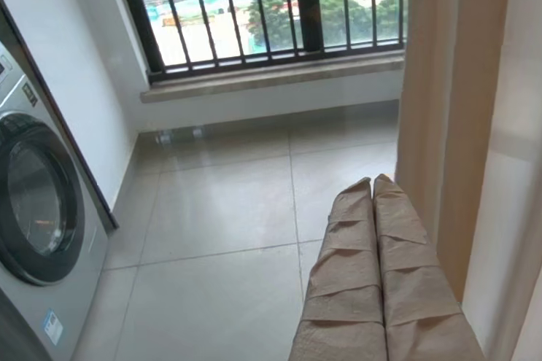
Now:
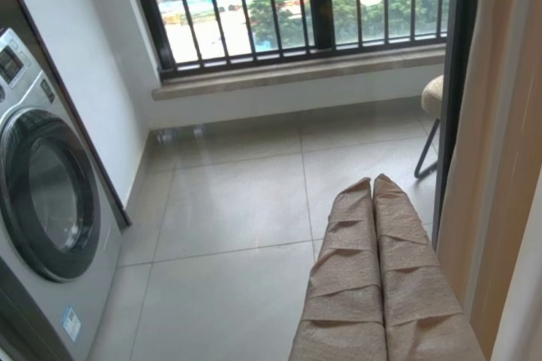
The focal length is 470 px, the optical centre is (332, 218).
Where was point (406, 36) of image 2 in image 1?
[395, 39]
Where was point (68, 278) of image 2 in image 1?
[50, 282]
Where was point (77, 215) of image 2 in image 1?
[60, 218]
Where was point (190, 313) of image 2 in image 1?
[174, 316]
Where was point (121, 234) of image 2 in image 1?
[107, 237]
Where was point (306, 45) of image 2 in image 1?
[294, 48]
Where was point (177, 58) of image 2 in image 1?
[166, 61]
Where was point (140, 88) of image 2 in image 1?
[128, 91]
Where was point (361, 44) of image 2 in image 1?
[349, 46]
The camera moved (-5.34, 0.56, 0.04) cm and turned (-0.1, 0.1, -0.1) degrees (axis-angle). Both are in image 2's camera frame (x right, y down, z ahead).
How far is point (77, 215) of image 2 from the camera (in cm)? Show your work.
Match in image 1: (60, 218)
Lens distortion: small
Without the rotation = (60, 218) rotated by (0.1, -0.1, 0.1) degrees = (59, 217)
Parallax in x = 59 − 77 = -18 px
Pixels from centre = 59 − 332 = -273 px
Depth = (focal length × move right − pixels from centre × move ahead) / parallax = (470 × (-5.34) − (-273) × 0.04) / (-18) = (-2509.8 − (-10.92)) / (-18) = -2498.88 / (-18) = 138.8 cm
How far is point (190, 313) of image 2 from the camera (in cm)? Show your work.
Match in image 1: (174, 316)
Lens distortion: small
Without the rotation = (174, 316) rotated by (0.1, -0.1, 0.1) degrees = (173, 315)
Parallax in x = 173 − 190 = -17 px
Pixels from centre = 173 − 332 = -159 px
Depth = (focal length × move right − pixels from centre × move ahead) / parallax = (470 × (-5.34) − (-159) × 0.04) / (-17) = (-2509.8 − (-6.36)) / (-17) = -2503.44 / (-17) = 147.3 cm
